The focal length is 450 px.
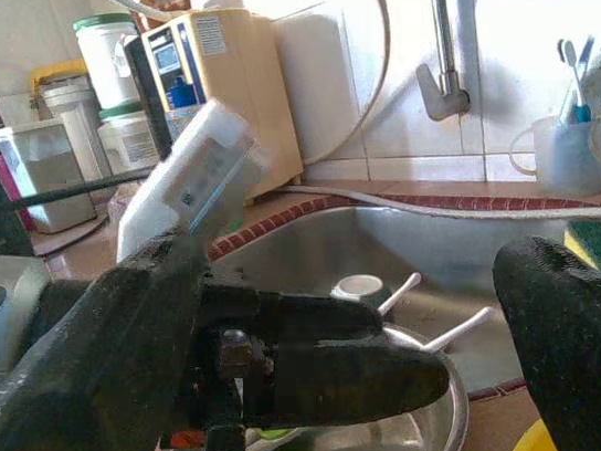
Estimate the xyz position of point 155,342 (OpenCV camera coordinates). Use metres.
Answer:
(-0.024, 0.019, 0.072)

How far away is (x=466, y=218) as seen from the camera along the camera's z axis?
511 mm

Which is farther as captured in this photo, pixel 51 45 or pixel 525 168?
pixel 51 45

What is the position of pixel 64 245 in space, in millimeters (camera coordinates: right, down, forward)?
(-383, 33, 728)

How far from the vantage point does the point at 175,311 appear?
8.0 centimetres

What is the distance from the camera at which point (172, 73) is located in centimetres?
66.1

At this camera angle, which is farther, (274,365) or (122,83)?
(122,83)

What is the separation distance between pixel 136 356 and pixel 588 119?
490 millimetres

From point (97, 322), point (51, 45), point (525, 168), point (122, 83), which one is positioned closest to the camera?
point (97, 322)

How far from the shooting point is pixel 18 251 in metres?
0.626

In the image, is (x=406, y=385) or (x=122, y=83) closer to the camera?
(x=406, y=385)

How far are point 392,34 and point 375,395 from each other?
21.94 inches

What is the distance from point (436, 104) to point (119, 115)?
2.003 feet

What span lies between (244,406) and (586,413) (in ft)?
0.294

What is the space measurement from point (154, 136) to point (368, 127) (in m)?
0.380

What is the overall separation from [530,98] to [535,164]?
0.267 ft

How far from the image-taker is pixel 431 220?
1.800 feet

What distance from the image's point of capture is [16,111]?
3.286ft

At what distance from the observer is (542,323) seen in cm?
7.8

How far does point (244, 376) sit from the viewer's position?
0.128m

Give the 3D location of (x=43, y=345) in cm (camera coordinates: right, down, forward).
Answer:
(-3.5, 1.7, 6.2)

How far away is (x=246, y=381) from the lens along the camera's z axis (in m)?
0.130

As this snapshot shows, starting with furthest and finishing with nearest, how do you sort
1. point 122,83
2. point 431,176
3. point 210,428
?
point 122,83 > point 431,176 > point 210,428
